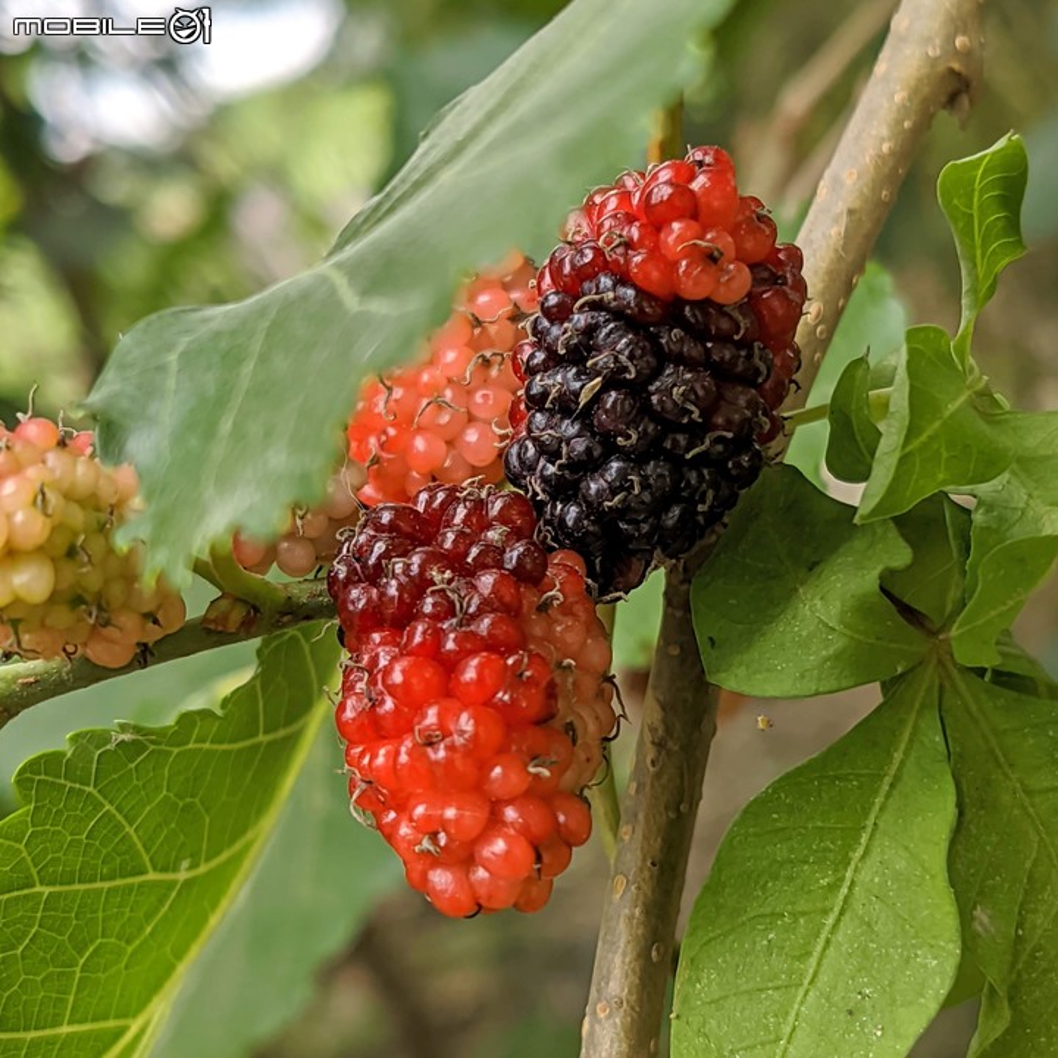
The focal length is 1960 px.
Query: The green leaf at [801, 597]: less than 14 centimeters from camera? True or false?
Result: True
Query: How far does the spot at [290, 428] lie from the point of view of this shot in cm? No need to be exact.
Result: 10 centimeters
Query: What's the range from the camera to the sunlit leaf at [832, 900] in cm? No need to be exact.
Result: 10 centimeters
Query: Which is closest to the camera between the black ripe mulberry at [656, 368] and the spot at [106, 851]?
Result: The black ripe mulberry at [656, 368]
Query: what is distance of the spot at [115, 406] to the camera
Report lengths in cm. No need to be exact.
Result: 10 centimeters
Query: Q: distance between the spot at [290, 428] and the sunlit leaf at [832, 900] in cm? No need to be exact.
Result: 4 centimeters
